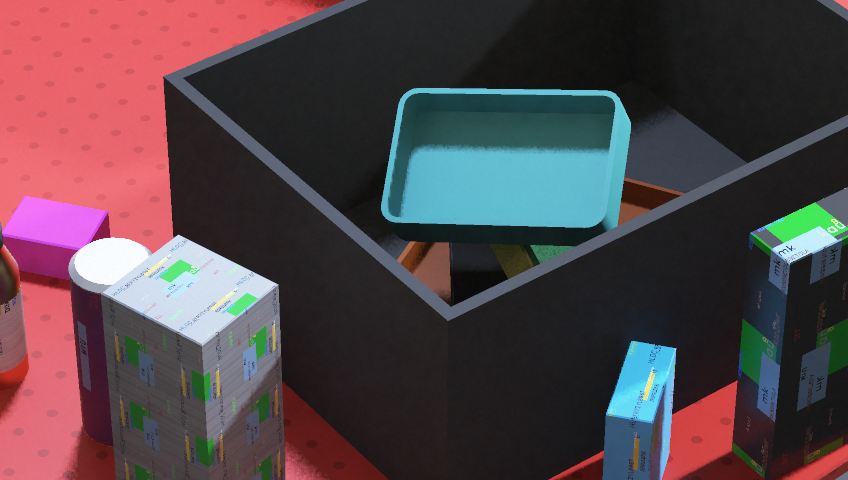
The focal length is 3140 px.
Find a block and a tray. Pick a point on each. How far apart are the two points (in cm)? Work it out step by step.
Block: at (51, 234), depth ≈ 209.4 cm
Tray: at (506, 166), depth ≈ 199.7 cm
Difference in the image plane ≈ 30.4 cm
Depth difference = 209.4 - 199.7 = 9.7 cm
Distance = √(difference in the image plane² + depth difference²) = √(30.4² + 9.7²) = 31.9 cm
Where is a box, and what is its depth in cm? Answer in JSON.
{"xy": [640, 414], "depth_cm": 186.7}
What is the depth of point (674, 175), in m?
2.190
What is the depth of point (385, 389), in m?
1.909
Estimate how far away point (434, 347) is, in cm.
183.6
